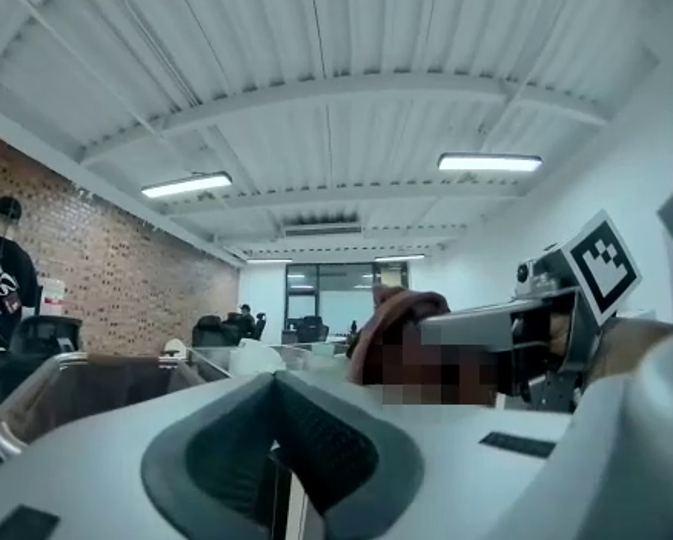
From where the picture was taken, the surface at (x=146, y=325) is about 118.8 in away.
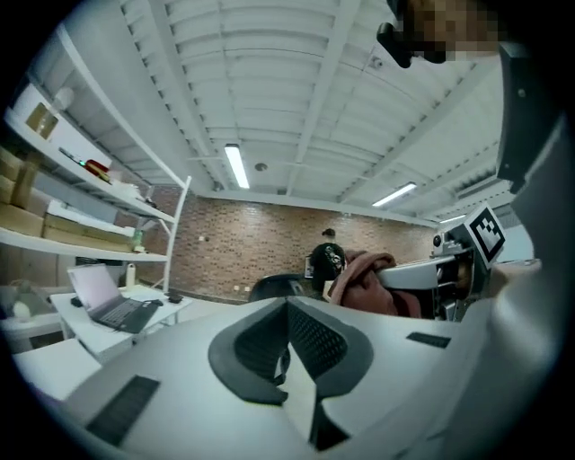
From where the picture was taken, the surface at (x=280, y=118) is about 74.1 in away.
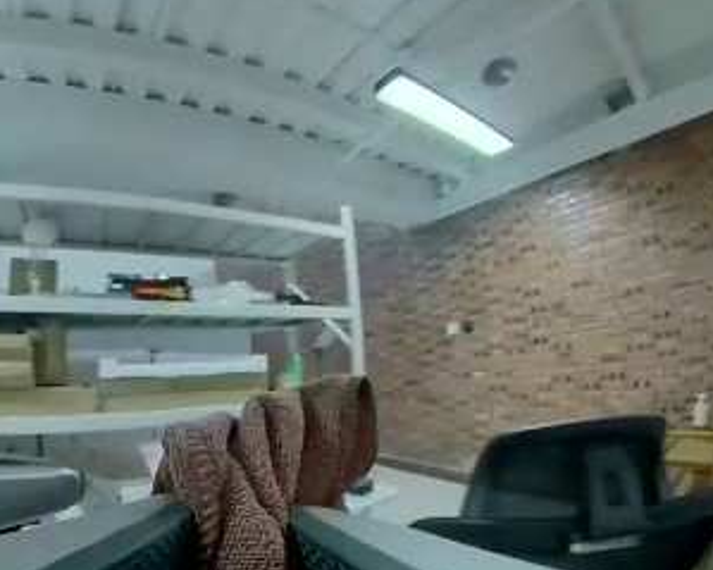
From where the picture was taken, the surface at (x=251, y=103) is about 107.5 in away.
